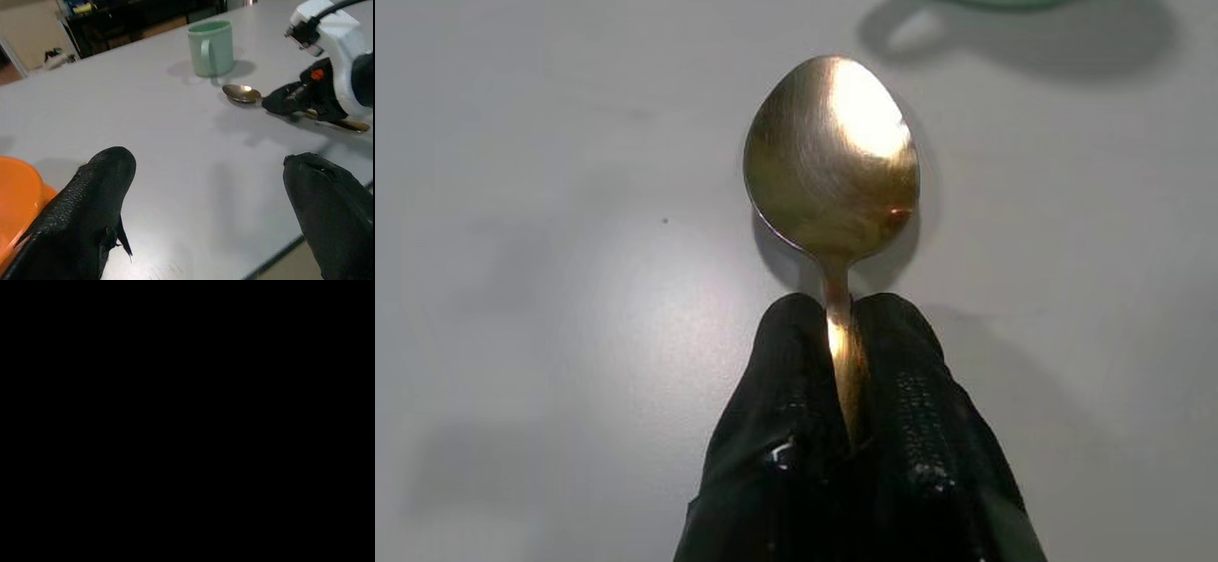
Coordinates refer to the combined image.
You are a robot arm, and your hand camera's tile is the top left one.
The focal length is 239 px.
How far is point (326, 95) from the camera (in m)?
0.23
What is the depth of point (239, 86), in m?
0.36
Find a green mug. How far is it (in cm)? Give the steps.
Location: (211, 48)
Endpoints: (189, 50), (232, 46)
Span in the image = √((232 - 189)² + (50 - 46)²) = 43 px
Real span ≈ 7.4 cm
Distance = focal length · real span / span in the image = 239 · 7.4 / 43 = 41.1 cm
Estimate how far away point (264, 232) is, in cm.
18.7
